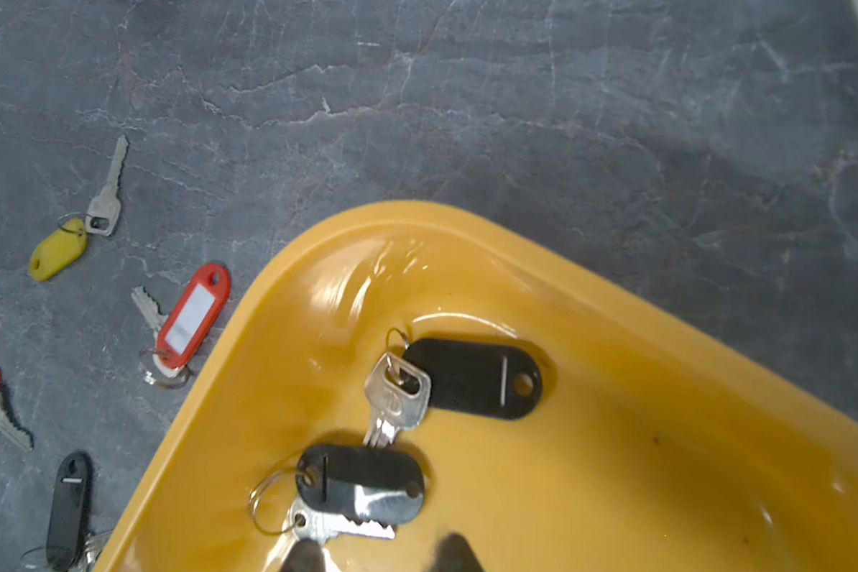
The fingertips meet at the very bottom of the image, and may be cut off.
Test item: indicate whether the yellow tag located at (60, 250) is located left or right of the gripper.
left
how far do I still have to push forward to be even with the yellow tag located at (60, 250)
around 18.2 cm
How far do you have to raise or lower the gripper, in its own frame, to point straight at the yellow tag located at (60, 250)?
2.2 cm down
